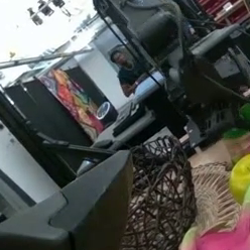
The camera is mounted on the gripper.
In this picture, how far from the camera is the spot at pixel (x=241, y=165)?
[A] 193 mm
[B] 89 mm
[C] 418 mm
C
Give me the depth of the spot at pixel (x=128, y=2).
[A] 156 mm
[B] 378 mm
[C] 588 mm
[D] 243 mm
C
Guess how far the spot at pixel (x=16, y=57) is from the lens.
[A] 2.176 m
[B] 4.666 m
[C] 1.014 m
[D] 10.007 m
B
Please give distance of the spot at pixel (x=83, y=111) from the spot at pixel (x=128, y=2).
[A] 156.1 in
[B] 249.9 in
A
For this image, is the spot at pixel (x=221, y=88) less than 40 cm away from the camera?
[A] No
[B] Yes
A
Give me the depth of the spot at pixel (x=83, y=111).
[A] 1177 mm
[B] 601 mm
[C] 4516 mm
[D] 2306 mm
C
